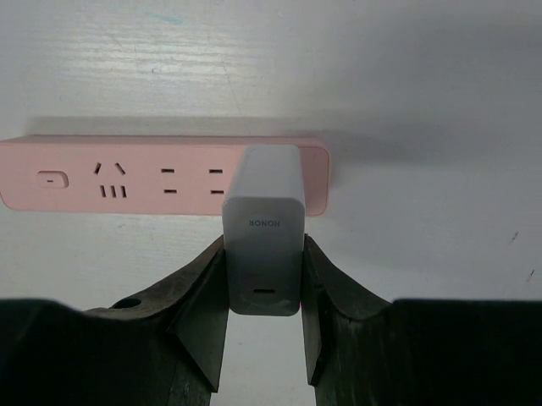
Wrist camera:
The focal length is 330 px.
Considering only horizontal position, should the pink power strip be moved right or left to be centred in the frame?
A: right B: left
A
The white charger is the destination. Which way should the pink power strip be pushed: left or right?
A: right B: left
A
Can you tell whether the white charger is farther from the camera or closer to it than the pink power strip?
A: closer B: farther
A
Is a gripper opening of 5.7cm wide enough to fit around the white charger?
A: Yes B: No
A
